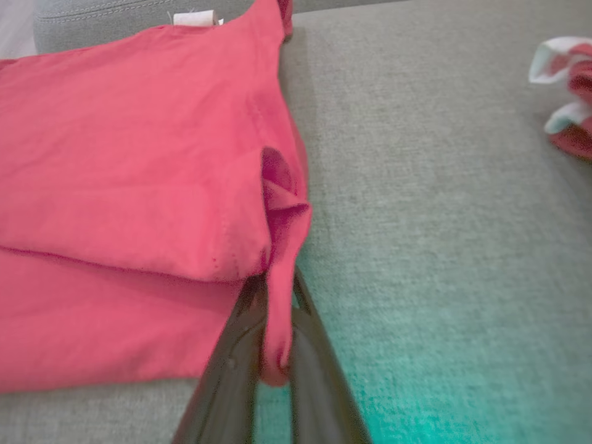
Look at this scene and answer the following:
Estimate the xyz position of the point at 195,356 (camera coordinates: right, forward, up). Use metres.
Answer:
(-0.030, 0.086, -0.040)

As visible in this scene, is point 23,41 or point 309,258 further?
point 23,41

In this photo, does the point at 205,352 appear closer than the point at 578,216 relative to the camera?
Yes

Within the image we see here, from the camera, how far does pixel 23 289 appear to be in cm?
9.6

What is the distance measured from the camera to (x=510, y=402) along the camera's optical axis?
0.271 ft

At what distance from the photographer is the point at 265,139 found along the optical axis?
4.76 inches

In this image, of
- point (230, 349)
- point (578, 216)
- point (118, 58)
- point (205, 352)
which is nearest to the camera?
point (230, 349)

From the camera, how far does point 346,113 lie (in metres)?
0.14

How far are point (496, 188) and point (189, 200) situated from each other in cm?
11.4

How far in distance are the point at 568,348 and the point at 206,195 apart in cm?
12.4

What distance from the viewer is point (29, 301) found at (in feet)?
0.31

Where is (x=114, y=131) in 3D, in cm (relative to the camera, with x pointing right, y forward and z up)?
(-8.6, 13.9, 4.3)

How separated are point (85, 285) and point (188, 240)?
41mm

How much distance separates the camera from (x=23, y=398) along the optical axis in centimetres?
8.2

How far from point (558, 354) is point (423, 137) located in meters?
0.09

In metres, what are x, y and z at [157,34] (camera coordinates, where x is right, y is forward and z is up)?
(-0.088, 0.192, 0.118)

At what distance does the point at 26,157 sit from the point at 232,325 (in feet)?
0.45

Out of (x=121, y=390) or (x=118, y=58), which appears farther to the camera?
(x=118, y=58)

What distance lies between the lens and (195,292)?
0.10m

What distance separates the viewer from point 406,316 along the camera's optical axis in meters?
0.09

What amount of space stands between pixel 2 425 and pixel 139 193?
0.282 ft

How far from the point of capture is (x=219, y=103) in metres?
0.14

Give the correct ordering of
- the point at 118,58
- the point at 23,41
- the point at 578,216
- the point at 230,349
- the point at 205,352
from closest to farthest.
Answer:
the point at 230,349, the point at 205,352, the point at 578,216, the point at 118,58, the point at 23,41
